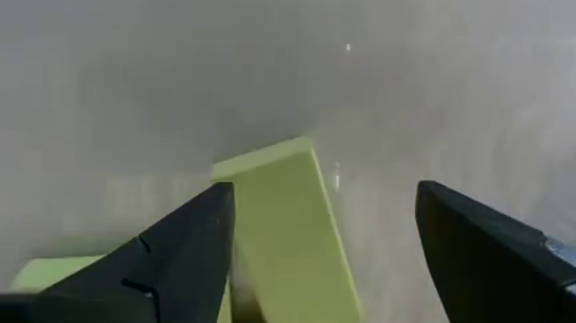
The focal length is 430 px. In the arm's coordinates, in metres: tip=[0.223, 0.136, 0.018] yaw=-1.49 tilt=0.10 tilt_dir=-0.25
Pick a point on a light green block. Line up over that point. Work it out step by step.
Light green block: at (286, 243)
Spot straight below the gripper: (329, 176)
Offset right in the image ≈ -0.013 m
Offset up in the image ≈ -0.022 m
Image right, in the arm's axes = (cos(yaw), sin(yaw)) = (cos(-1.49), sin(-1.49)) = (0.081, -0.997)
Image up, in the arm's axes = (-sin(yaw), cos(yaw)) = (0.997, 0.081)
Move = offset right · image right + offset up · image up = -0.013 · (0.081, -0.997) + (-0.022) · (0.997, 0.081) = (-0.023, 0.011) m
Goal = tip + move = (0.223, 0.136) + (-0.023, 0.011) = (0.200, 0.147) m
Length of the move = √((-0.023)² + 0.011²) = 0.025 m
Lined up already (within 0.02 m)? 0.025 ≥ 0.02, so no
